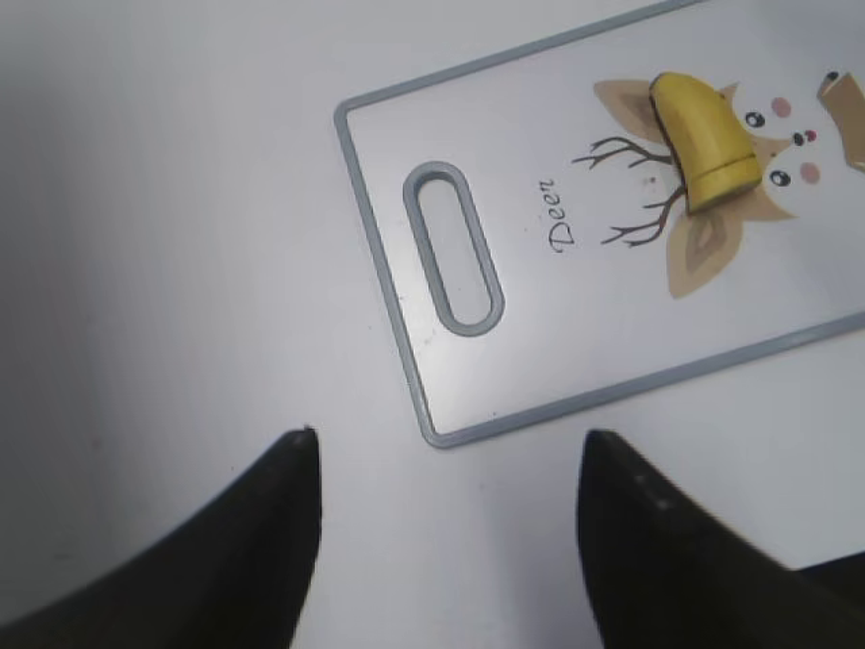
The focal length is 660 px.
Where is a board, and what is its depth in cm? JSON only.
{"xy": [616, 296], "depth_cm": 37.3}
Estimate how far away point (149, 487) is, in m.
0.376
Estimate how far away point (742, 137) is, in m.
0.355
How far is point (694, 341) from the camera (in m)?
0.366
